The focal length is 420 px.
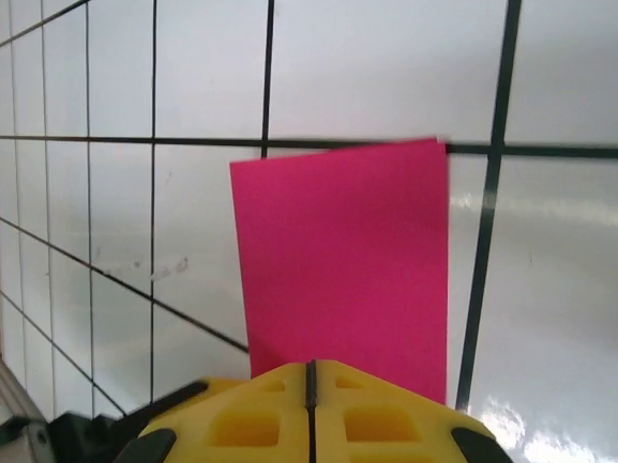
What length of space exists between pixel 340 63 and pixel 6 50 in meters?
0.464

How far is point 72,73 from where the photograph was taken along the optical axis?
1.086 feet

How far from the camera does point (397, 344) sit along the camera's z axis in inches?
5.87

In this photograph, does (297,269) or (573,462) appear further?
(297,269)

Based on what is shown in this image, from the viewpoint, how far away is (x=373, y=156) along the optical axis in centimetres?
15.0

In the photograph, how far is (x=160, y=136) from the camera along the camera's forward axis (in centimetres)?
24.7

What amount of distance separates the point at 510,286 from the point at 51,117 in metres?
0.395

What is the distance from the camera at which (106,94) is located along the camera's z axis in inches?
11.47

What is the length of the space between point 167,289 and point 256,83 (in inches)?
5.36

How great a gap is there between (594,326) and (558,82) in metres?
0.065

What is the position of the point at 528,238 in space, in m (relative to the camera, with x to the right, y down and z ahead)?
(0.062, 0.002, 0.119)

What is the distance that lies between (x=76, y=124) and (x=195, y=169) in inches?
6.79

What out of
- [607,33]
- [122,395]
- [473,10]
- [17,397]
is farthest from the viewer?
[17,397]

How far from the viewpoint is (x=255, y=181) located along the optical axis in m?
0.193

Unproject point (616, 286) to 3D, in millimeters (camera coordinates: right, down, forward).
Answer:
(77, 14, 106)

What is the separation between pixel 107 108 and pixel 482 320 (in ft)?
0.908

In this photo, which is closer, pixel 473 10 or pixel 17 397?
pixel 473 10

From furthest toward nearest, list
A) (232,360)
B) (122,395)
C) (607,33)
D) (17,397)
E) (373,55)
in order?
(17,397)
(122,395)
(232,360)
(373,55)
(607,33)

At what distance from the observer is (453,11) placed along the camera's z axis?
128 millimetres

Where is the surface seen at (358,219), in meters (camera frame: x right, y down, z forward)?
(0.018, -0.004, 0.157)

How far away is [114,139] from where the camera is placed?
0.949 feet

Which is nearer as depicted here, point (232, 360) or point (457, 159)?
point (457, 159)

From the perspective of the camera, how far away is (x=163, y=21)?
0.774 ft
